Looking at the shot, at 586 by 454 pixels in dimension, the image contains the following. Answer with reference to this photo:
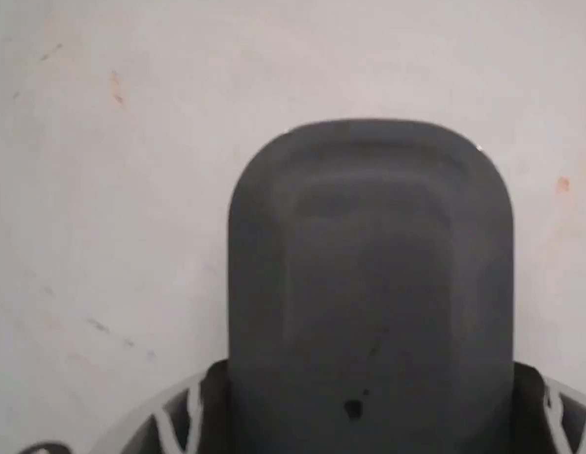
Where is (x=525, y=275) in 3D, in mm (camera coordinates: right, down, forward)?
(57, 12, 110)

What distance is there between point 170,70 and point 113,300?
6.1 cm

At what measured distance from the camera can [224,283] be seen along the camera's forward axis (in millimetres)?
124

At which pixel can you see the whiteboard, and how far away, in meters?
(33, 210), 0.135 meters

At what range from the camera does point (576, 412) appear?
80 mm

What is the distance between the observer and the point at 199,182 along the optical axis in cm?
12.5

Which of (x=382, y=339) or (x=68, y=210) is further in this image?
(x=68, y=210)

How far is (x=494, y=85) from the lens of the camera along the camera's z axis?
111 mm

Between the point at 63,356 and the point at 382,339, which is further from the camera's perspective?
the point at 63,356

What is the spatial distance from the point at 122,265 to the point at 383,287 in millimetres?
73

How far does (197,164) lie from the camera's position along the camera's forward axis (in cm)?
12.5

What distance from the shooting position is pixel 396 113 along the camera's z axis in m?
0.115

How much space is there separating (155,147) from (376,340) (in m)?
0.076

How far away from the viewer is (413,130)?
0.308ft

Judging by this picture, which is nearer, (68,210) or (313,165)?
(313,165)

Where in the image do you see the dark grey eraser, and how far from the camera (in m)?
[370, 378], 0.091 m

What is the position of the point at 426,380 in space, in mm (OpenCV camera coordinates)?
(25, 30, 89)

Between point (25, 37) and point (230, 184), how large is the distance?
7.4 cm

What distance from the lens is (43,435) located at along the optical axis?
0.446ft
